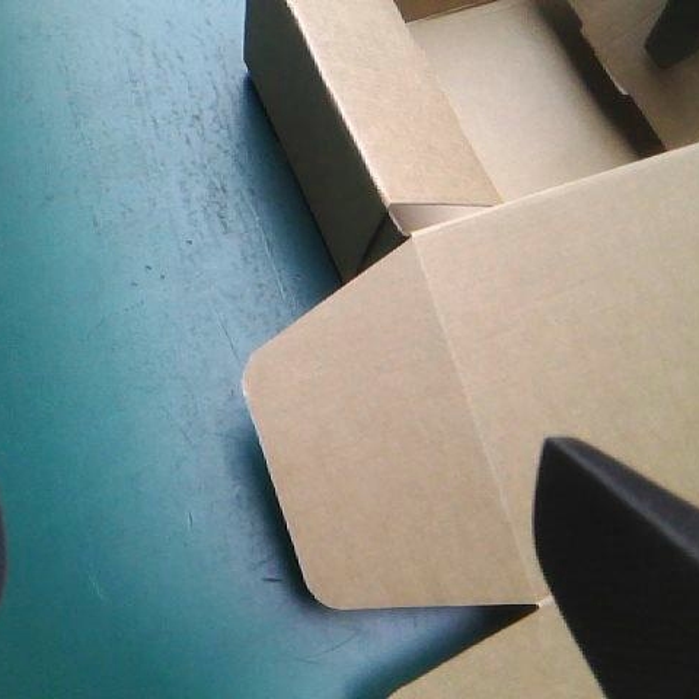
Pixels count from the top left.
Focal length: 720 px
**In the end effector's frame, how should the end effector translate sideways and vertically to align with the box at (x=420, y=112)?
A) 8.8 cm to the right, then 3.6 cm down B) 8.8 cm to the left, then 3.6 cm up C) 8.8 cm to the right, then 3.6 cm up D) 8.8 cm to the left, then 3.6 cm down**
C

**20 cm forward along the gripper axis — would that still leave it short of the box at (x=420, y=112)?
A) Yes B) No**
A

